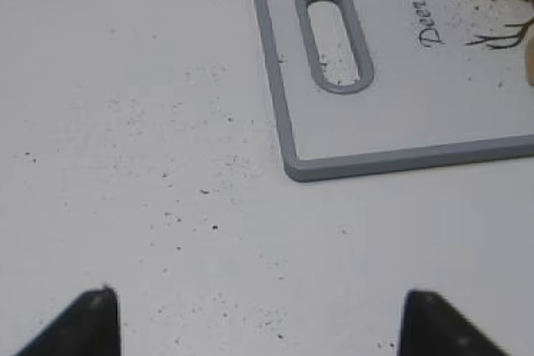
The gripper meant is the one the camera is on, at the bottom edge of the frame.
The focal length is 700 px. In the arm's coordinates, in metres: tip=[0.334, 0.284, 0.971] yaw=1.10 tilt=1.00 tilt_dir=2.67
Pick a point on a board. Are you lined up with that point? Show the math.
Board: at (428, 120)
Spot straight below the gripper: below the image
Error right in the image: about 0.105 m
Error up in the image: about 0.227 m
Image right, in the arm's axes = (cos(yaw), sin(yaw)) = (cos(1.10), sin(1.10)) = (0.454, 0.891)
Image up, in the arm's axes = (-sin(yaw), cos(yaw)) = (-0.891, 0.454)
Move = error right * image right + error up * image up = 0.105 * (0.454, 0.891) + 0.227 * (-0.891, 0.454) = (-0.155, 0.197) m
Target = tip + move = (0.334, 0.284) + (-0.155, 0.197) = (0.179, 0.481) m
Distance to move = sqrt((-0.155)^2 + 0.197^2) = 0.251 m
Lined up (within 0.02 m)? 0.251 >= 0.02, so no
